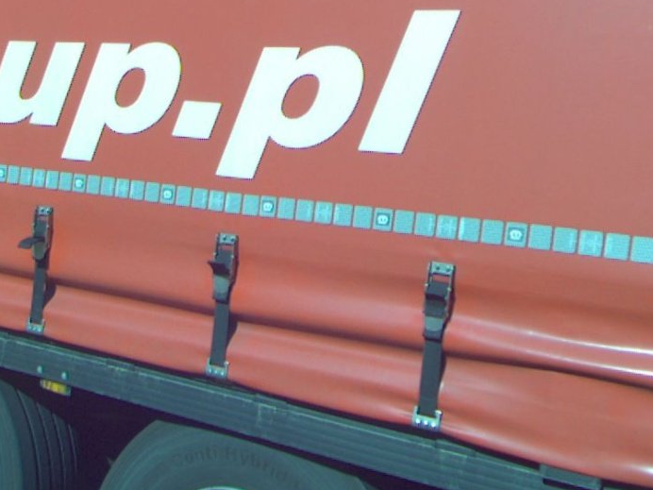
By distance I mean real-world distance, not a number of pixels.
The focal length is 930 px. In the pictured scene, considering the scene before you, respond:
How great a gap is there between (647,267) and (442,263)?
2.38 ft

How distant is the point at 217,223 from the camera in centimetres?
269

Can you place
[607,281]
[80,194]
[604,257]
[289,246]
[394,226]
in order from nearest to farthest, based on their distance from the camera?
[604,257]
[394,226]
[607,281]
[80,194]
[289,246]

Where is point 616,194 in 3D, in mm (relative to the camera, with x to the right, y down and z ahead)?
(748, -127, 2471)

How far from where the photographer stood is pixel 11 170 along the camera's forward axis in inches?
106

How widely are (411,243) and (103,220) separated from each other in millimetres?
1266

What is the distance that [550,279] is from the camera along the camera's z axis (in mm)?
2487

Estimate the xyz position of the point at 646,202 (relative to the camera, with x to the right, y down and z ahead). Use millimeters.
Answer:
(754, -97, 2263)

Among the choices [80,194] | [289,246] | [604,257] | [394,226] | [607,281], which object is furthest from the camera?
[289,246]

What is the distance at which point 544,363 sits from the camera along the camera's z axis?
2.68 m

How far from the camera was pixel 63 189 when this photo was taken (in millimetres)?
2606

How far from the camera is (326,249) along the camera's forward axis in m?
2.75

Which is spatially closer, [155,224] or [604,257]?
[604,257]

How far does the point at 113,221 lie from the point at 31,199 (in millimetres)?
299

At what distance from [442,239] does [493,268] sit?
0.39 meters

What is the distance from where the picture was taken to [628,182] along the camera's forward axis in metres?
2.39

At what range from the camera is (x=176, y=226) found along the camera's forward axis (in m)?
2.95

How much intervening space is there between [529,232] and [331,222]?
1.52 ft

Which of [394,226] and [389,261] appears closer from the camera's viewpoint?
[394,226]

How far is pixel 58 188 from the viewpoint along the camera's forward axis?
103 inches

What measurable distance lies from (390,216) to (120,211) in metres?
1.09

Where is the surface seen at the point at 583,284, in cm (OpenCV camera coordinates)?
(66, 10, 246)

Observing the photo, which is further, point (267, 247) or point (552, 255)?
point (267, 247)
